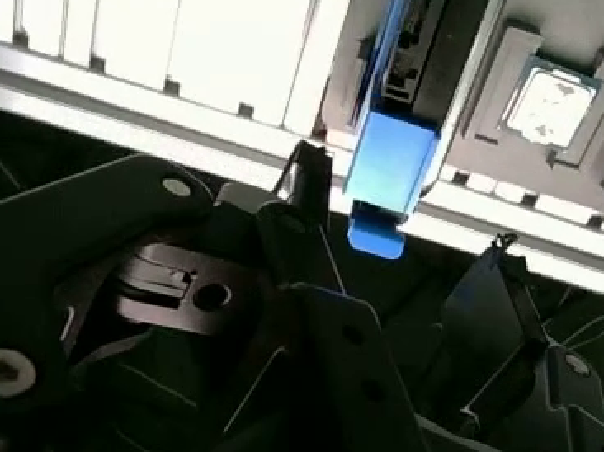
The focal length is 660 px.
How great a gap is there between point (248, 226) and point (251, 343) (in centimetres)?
2.5

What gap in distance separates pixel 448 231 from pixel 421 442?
0.30 m

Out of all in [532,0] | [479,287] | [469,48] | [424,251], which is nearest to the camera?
[479,287]

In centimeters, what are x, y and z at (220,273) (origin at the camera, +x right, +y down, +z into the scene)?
(-1.3, 0.8, 10.4)

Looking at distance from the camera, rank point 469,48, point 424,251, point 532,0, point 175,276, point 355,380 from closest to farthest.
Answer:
point 355,380 → point 175,276 → point 469,48 → point 532,0 → point 424,251

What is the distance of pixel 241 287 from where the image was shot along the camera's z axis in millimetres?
106

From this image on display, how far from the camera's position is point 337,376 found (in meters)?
0.08

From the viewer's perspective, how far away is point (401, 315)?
1.33 meters

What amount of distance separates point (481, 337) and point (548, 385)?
2.3 cm

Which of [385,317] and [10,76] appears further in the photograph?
[385,317]

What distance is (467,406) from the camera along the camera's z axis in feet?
0.38

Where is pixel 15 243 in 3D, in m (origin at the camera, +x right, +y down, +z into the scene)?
(-0.035, 0.002, 0.083)

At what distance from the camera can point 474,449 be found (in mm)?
87

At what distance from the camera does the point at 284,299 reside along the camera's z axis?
98 millimetres

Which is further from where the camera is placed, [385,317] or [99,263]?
[385,317]

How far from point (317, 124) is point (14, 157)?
3.613 ft

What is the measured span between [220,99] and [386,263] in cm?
97.2

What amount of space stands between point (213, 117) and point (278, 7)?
0.07 meters

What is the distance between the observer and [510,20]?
0.993 ft

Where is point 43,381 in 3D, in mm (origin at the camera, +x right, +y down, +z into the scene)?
(-26, 16, 66)

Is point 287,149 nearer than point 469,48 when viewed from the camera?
No

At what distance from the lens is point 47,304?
7.6 centimetres

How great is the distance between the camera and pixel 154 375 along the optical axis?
1389mm
